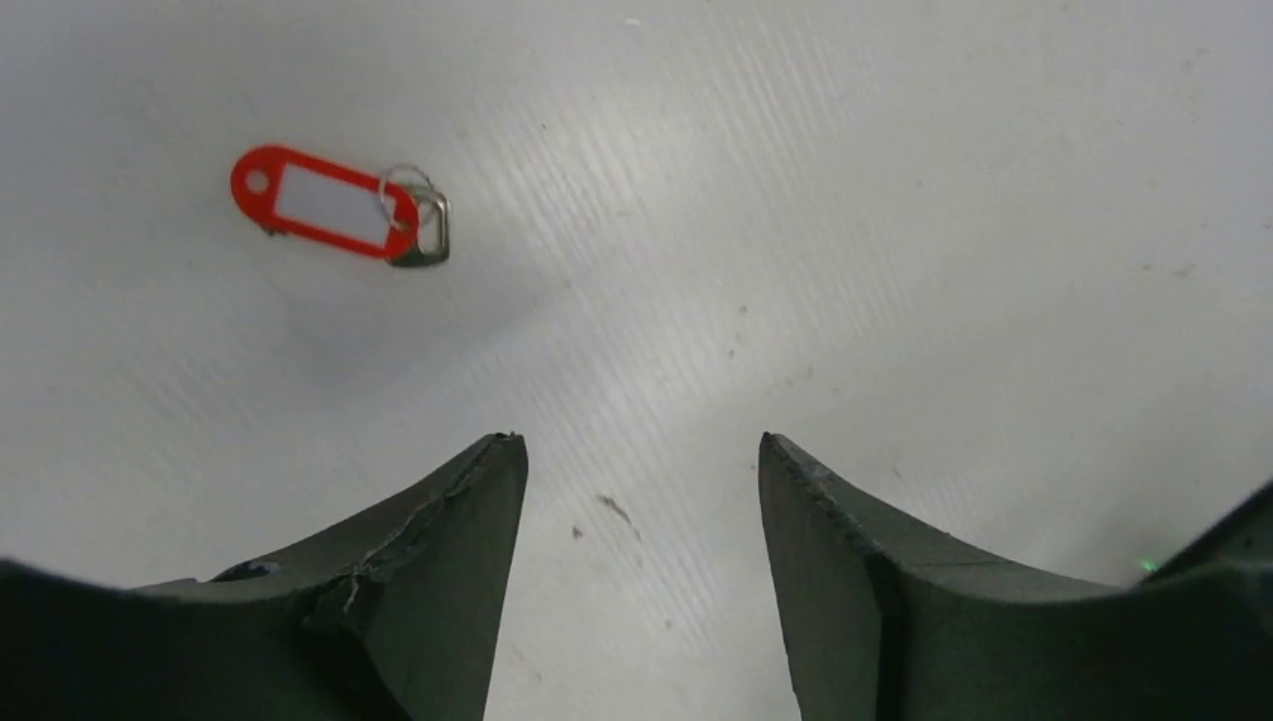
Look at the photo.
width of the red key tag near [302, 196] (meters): 0.022
